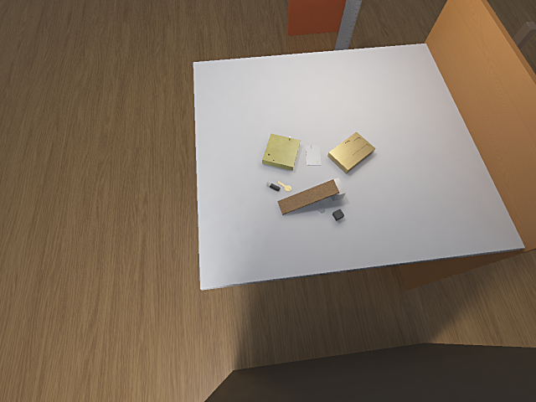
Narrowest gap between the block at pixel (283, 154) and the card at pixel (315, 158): 2.1 cm
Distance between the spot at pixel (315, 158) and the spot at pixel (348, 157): 11.9 cm
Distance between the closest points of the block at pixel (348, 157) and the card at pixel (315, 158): 2.5 cm
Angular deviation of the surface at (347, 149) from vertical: 90°
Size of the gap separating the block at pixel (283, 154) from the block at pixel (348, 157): 10.9 cm
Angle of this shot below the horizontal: 66°
